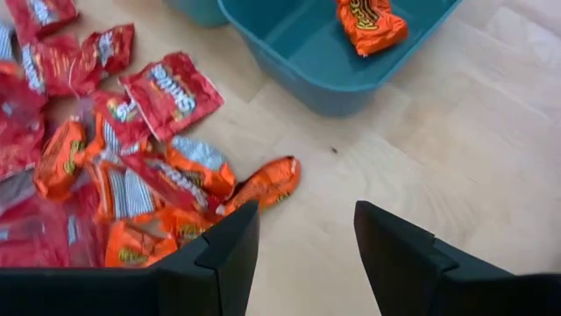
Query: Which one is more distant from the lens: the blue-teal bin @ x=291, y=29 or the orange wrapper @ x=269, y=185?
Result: That would be the blue-teal bin.
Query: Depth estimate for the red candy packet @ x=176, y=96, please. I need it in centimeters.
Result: Roughly 26.2 cm from the viewpoint.
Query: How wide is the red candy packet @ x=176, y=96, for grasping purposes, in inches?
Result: 2.6 in
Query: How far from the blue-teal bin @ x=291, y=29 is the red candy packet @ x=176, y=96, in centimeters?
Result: About 13.0 cm.
